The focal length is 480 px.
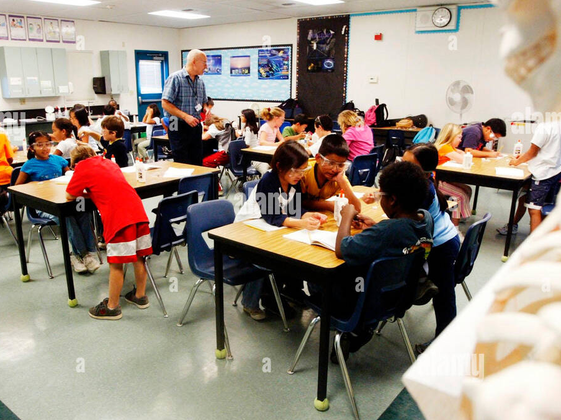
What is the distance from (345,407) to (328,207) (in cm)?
130

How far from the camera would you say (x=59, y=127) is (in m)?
4.54

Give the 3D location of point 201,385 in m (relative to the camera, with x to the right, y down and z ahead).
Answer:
(-0.41, 0.91, 2.45)

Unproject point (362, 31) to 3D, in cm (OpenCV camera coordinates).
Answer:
(153, -333, 923)

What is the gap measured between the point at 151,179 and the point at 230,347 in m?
1.72

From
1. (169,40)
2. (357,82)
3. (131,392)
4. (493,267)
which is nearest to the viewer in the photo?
(131,392)

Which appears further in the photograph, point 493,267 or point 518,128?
point 518,128

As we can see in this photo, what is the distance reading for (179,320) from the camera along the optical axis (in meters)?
3.11

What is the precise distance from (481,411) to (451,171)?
4501 millimetres

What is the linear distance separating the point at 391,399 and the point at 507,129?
6722mm

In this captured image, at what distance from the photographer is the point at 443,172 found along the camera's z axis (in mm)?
4670

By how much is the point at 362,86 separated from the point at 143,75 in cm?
565

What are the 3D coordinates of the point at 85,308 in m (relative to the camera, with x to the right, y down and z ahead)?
(-1.37, 0.69, 3.31)

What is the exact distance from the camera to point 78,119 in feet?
17.5

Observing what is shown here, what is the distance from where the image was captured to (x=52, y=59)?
32.2 feet

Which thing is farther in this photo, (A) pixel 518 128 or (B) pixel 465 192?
(A) pixel 518 128

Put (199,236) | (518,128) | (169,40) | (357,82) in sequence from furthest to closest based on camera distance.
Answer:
(169,40) > (357,82) > (518,128) > (199,236)

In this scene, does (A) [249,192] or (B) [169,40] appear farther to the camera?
(B) [169,40]

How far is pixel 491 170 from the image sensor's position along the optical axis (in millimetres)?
4600

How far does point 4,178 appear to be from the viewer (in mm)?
4455

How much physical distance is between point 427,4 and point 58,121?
20.6 feet

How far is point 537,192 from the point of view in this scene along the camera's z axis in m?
4.36

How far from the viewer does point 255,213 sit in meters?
2.94
